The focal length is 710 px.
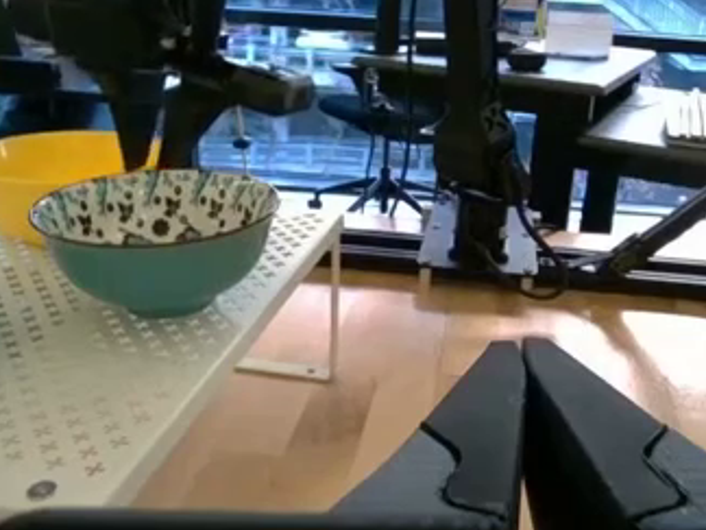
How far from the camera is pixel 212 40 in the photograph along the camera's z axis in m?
0.430

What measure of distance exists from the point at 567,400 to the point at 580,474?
14 millimetres

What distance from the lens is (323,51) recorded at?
323.9cm

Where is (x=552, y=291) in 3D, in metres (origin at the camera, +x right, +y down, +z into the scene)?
(0.216, 0.028, 0.744)

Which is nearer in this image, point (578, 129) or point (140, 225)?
point (140, 225)

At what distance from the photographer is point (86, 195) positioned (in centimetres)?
39.8

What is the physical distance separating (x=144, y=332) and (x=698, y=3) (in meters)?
3.264

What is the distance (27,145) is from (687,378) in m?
0.550

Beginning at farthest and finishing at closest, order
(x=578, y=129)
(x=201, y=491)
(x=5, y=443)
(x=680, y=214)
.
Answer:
(x=578, y=129) > (x=680, y=214) > (x=201, y=491) > (x=5, y=443)

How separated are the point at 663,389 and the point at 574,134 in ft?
2.214

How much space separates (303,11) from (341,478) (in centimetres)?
301.7

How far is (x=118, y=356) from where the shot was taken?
347 mm

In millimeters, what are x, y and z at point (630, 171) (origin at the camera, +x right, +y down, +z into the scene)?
(457, -154, 1111)

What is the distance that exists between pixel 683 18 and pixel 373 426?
3083 mm

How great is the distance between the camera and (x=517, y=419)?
79mm

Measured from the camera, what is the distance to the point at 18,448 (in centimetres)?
28.6

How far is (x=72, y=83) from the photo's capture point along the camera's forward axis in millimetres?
1996

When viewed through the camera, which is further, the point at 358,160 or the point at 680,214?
the point at 358,160

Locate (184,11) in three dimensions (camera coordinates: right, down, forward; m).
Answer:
(-0.095, -0.145, 0.416)

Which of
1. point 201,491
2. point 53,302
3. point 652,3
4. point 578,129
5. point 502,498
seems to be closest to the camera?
point 502,498

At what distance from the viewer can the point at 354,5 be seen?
3149 mm

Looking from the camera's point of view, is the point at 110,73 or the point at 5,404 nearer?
the point at 5,404

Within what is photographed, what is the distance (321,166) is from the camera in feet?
10.865
